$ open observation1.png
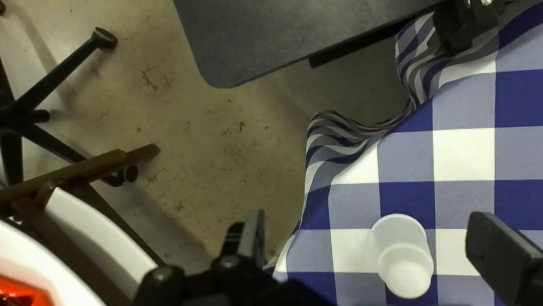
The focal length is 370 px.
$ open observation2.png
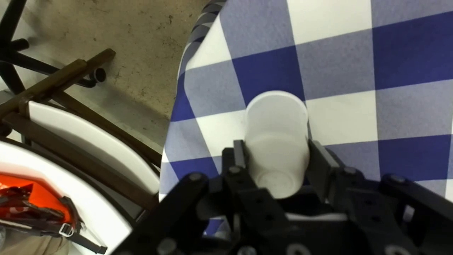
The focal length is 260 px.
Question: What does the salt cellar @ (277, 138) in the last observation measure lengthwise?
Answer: 7.6 cm.

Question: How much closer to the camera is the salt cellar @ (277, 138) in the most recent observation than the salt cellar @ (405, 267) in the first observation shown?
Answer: 10.3 cm.

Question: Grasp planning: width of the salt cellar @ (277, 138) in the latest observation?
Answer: 3.8 cm.

